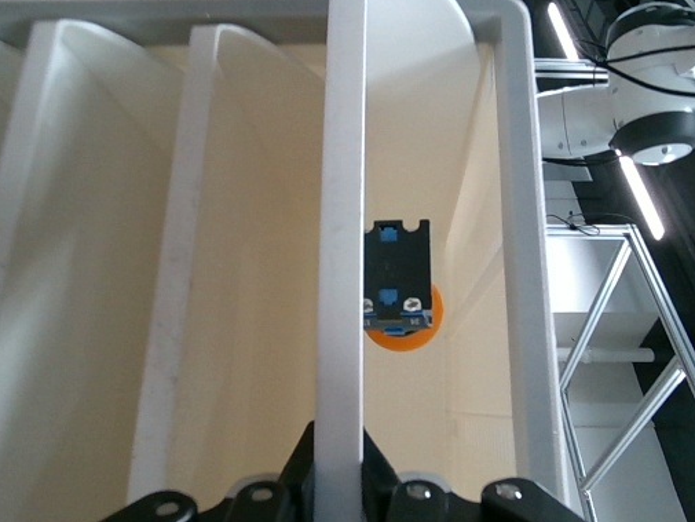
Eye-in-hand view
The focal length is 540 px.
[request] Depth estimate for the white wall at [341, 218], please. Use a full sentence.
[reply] The camera is separated from the white wall at [341, 218] by 149 mm.
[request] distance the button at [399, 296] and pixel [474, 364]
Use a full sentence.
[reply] A straight line from the button at [399, 296] to pixel [474, 364] would be 148 mm long.
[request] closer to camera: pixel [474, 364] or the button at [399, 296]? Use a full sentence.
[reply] Between pixel [474, 364] and the button at [399, 296], the one more in the foreground is the button at [399, 296].
